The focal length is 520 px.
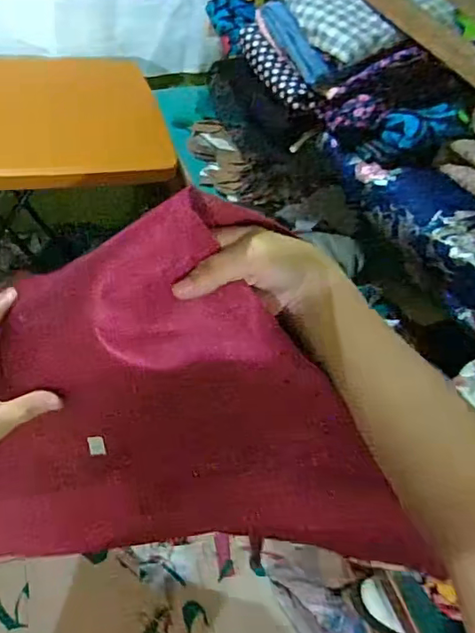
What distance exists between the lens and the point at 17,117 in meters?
1.056

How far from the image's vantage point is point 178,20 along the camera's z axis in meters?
1.301

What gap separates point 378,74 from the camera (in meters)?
0.777

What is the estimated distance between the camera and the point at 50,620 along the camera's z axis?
1118mm

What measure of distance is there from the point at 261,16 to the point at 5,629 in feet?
4.305

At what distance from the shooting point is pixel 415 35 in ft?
2.516

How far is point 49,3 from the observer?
3.694ft

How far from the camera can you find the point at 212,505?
1.020 meters

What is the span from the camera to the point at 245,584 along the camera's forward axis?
49.62 inches

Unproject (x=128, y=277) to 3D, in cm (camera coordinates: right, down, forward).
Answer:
(-7.3, -2.6, 32.1)

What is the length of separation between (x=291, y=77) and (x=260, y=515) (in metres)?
0.745

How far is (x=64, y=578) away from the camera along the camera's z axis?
1.159 m

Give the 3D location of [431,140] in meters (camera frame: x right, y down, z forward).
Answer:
(0.249, -0.250, 0.792)

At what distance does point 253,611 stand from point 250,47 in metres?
1.163

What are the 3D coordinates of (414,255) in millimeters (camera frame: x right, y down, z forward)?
(216, -88, 767)

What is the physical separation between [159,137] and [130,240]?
90.6 cm
